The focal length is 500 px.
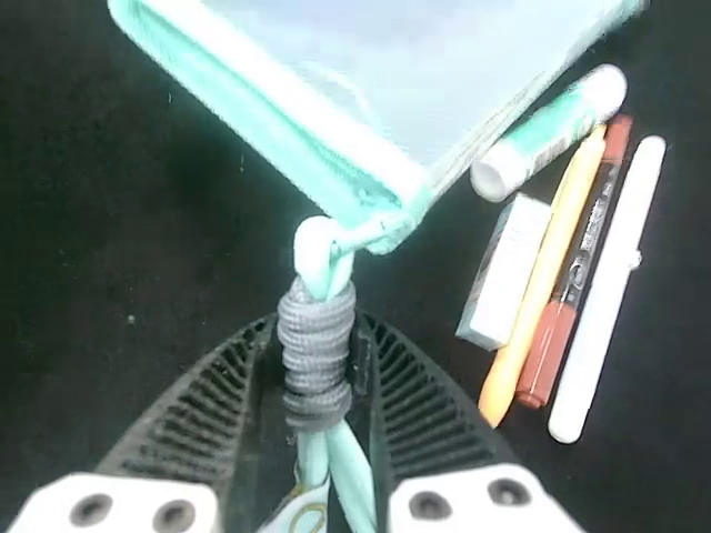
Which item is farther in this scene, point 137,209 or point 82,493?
point 137,209

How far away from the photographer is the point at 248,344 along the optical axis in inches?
4.72

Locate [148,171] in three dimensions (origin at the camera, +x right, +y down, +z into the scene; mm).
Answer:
(-84, -37, 196)

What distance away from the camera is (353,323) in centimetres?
13.0

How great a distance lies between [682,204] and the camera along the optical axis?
0.223 meters

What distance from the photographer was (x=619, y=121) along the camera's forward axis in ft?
0.755

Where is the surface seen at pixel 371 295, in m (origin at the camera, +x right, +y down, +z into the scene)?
(0.002, 0.011, 0.193)

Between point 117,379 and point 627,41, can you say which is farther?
point 627,41

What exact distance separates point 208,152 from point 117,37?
6.8 centimetres

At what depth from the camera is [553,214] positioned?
0.686 feet

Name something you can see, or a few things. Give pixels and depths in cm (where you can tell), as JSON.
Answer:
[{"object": "pouch", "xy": [378, 78]}, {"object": "small eraser", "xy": [502, 272], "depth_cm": 19.5}, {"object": "grey-wrapped zipper pull cord", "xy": [313, 353]}]

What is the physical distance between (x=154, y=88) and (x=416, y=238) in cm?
12.5

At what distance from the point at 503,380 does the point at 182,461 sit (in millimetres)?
129

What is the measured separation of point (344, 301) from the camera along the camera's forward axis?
0.125 meters

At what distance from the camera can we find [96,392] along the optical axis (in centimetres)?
16.9

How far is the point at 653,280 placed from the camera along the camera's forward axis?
0.210m

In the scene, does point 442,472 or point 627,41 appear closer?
point 442,472

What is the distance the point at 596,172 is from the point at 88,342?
0.212 meters
